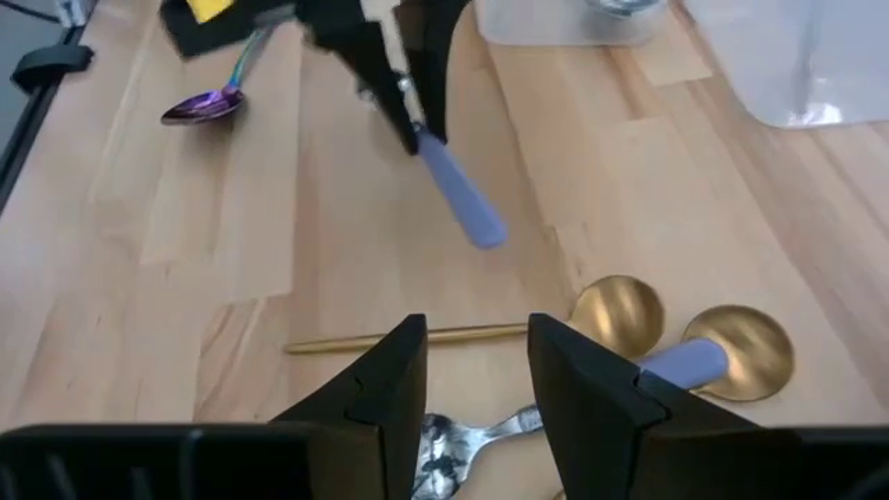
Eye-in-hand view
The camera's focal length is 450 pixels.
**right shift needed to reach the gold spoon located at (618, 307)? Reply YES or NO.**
YES.

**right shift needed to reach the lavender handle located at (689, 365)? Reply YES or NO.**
YES.

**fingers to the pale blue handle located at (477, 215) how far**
10.1 centimetres.

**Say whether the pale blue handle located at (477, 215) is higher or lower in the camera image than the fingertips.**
Higher.

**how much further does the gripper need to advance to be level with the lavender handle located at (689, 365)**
6.8 centimetres.

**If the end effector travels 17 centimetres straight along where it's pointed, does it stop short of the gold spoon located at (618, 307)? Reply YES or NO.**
NO.

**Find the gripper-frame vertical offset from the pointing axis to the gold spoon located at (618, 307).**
4.0 centimetres down.

